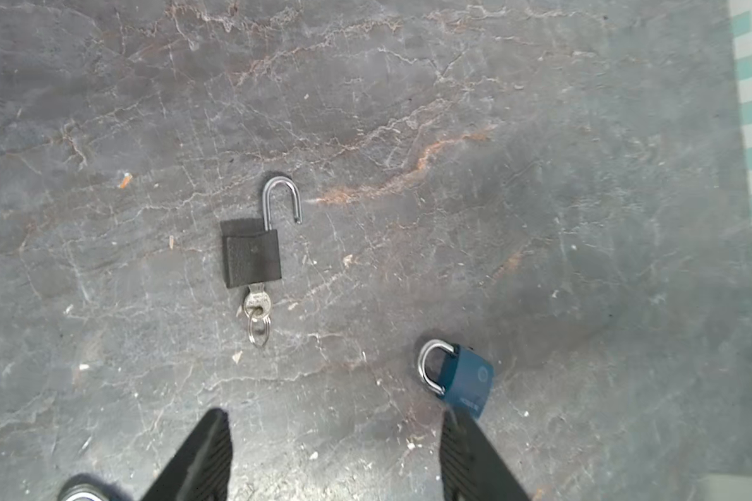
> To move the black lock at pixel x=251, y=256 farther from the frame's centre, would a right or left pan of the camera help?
right
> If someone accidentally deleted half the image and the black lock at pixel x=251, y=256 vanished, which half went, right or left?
left
